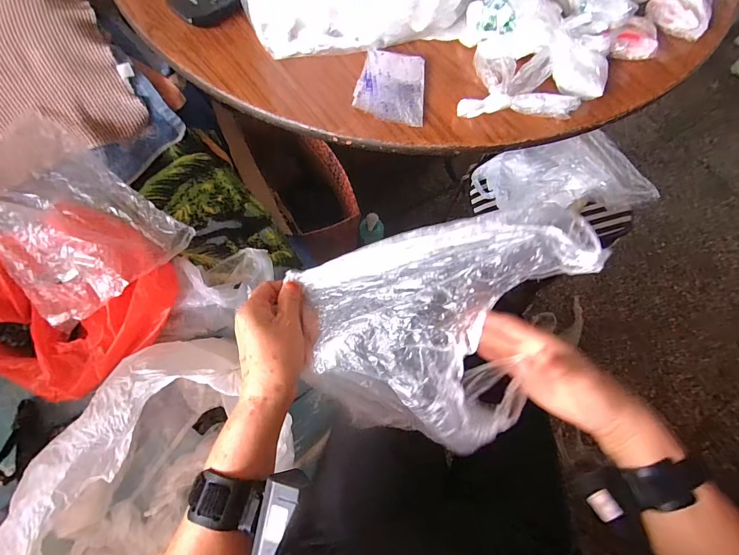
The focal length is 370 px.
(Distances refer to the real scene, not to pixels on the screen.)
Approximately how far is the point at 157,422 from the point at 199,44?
50.3 cm

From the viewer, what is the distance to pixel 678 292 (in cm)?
112.1

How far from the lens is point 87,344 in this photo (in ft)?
1.69

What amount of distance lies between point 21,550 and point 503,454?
521mm

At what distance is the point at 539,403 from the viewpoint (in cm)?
38.8

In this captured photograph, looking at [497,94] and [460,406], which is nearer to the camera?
[460,406]

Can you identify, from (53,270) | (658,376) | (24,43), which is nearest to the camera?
(53,270)

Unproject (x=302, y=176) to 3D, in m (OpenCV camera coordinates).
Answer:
(-0.176, -0.264, 0.967)

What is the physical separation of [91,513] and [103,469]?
157 millimetres

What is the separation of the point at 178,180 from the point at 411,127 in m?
0.47

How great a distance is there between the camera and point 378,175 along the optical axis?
1.20 metres

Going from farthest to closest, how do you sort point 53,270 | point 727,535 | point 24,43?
point 24,43 → point 53,270 → point 727,535

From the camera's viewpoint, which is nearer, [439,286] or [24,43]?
[439,286]

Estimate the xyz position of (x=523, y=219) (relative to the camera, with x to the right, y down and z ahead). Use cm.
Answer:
(12.6, -4.7, 30.1)

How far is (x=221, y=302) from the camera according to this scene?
521 mm

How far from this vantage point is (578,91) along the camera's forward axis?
0.38 metres

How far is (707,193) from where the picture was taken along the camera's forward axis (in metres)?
1.30

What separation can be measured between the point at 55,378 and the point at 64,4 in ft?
1.82

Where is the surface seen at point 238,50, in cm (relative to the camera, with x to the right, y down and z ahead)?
(-14.6, -25.2, 40.9)

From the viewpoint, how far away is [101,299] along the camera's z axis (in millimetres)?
490

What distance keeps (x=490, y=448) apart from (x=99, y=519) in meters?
0.51

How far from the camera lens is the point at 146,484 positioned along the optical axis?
1.691 ft

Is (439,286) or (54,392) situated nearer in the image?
(439,286)
